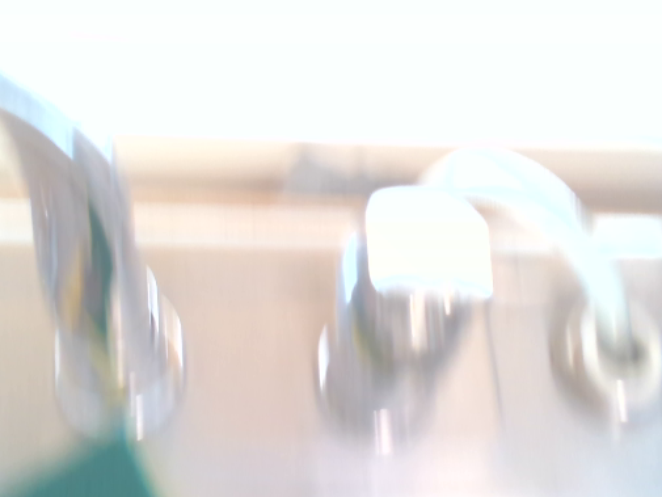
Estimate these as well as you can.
How far is the point at (304, 303) from where the picture was taken? Give it in inches. -> approximately 21 inches
How far is the point at (523, 333) from where the picture was taken? Give it in inches. -> approximately 21 inches
How far is the point at (384, 436) from where the picture was taken? Give it in inches. -> approximately 20 inches
How far is the point at (292, 387) from where the picture was taken? Give it in inches. -> approximately 20 inches
How far is the point at (480, 439) from where the picture was taken? Give it in inches. -> approximately 20 inches
